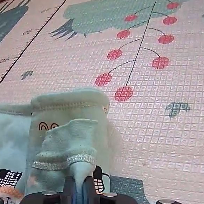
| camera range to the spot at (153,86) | 306 millimetres |
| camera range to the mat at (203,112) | 253 millimetres |
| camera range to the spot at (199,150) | 226 millimetres |
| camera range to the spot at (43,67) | 439 millimetres |
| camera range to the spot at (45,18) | 609 millimetres |
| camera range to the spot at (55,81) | 392 millimetres |
